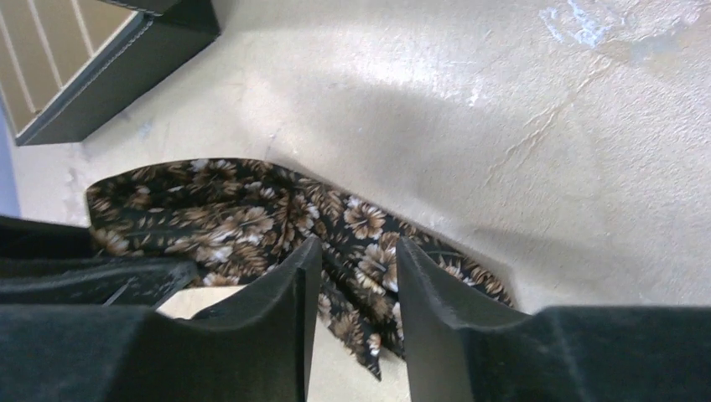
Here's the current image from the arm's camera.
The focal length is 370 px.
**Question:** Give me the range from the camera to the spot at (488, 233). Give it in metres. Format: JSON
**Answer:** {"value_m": 0.165}

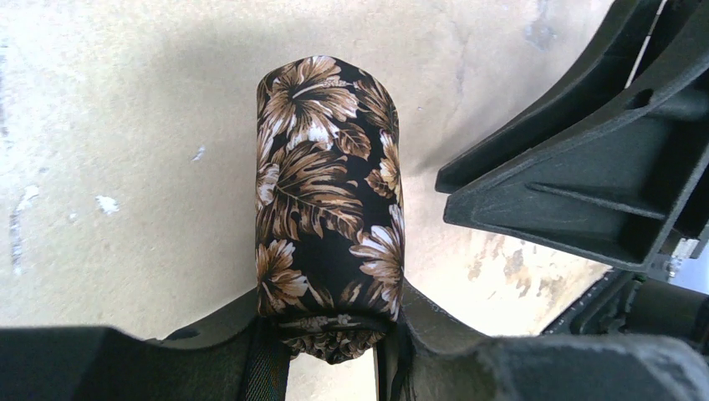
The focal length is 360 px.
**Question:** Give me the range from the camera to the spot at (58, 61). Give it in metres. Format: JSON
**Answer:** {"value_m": 0.116}

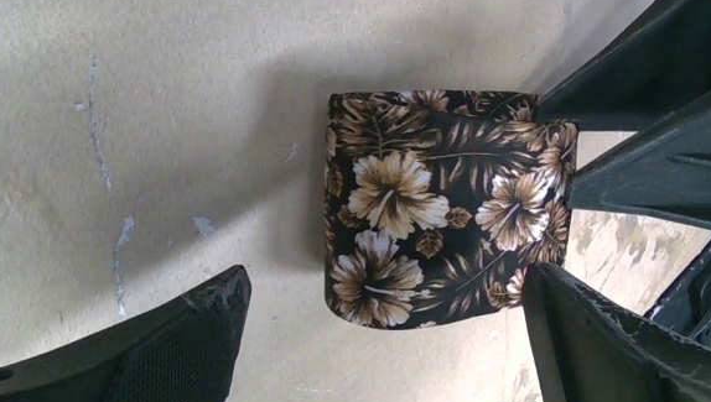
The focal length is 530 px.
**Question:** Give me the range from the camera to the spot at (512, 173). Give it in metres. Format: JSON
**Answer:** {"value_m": 0.158}

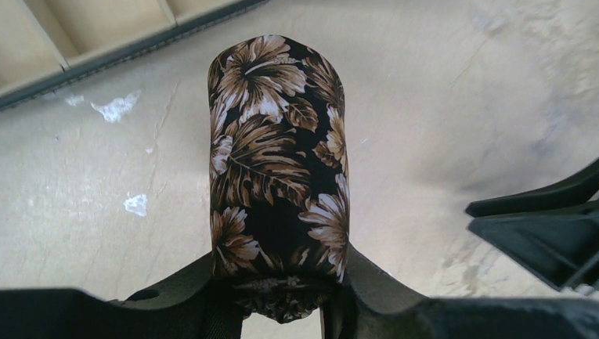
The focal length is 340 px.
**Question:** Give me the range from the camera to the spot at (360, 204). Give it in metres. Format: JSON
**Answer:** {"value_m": 0.313}

